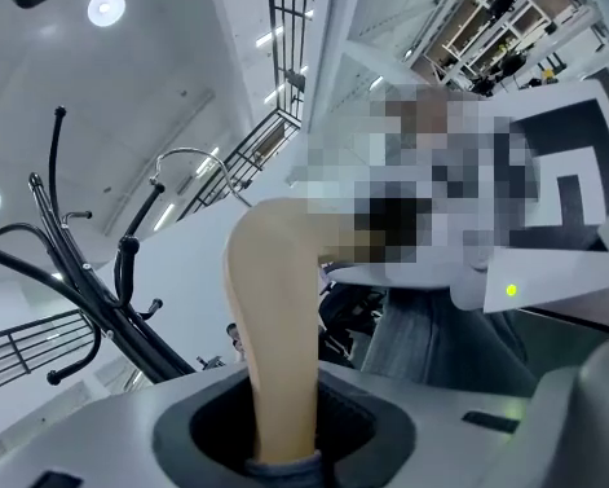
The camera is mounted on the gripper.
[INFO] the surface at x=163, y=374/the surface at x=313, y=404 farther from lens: the surface at x=163, y=374
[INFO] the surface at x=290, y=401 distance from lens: 6.8 cm
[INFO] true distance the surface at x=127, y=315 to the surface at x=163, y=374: 9.3 cm
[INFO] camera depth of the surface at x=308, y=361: 8.2 cm
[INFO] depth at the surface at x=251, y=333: 7.9 cm
